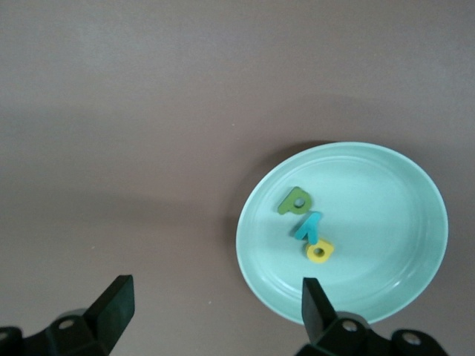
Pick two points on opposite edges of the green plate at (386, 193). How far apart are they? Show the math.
Physical size ≈ 19.6 cm
Edges: (236, 234), (448, 231)
Size in pixels = √((448 - 236)² + (234 - 231)²) = 212 px
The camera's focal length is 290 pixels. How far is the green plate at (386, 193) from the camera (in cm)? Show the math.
Depth = focal length × physical size / size in pixels = 290 × 19.6 / 212 = 26.8 cm
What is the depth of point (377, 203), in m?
0.28
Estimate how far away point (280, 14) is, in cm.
24.7
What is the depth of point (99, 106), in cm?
27.9
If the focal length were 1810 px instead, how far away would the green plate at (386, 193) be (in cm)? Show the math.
Depth = focal length × physical size / size in pixels = 1810 × 19.6 / 212 = 167.3 cm
